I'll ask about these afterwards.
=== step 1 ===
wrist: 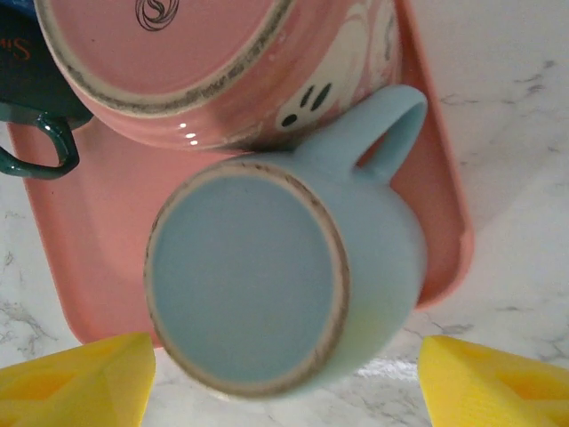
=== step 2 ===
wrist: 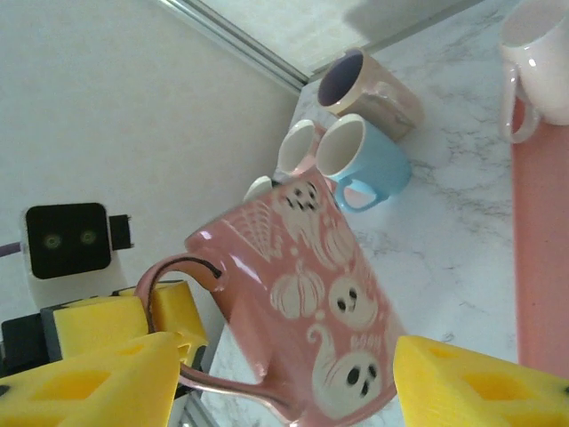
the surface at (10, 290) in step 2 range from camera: 53.9 centimetres
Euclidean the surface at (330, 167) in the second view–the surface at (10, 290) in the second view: 52.4 centimetres
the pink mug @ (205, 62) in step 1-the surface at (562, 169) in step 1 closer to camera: The pink mug @ (205, 62) in step 1
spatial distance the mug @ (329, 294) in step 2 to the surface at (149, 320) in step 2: 7.6 centimetres
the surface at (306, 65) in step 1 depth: 7.3 centimetres
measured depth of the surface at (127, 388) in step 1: 8.0 centimetres
